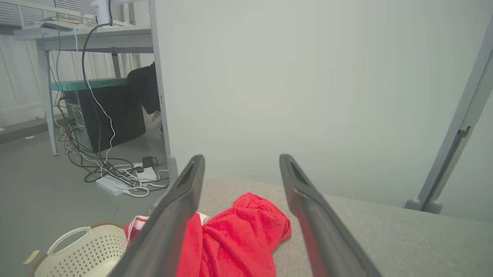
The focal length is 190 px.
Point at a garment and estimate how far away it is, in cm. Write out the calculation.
Position in the image: (141, 78)
Edge pixels: (140, 68), (145, 109)
Span in the image = sqrt((145 - 140)^2 + (109 - 68)^2) = 41 px
True span ≈ 34.3 cm
Depth = focal length * true span / span in the image = 190 * 34.3 / 41 = 159.0 cm
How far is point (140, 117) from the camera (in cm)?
173.6
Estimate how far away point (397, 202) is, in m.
0.651
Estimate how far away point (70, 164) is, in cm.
127.9
